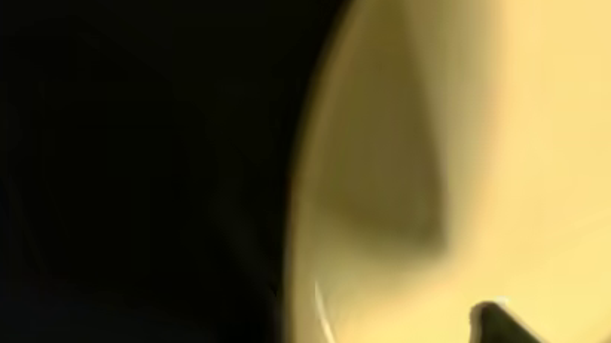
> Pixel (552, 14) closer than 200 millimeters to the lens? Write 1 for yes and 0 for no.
1
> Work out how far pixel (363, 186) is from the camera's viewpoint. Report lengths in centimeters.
9.9
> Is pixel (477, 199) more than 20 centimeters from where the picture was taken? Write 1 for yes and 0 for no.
0
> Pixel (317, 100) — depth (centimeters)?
8.9
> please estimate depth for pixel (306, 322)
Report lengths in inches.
4.1
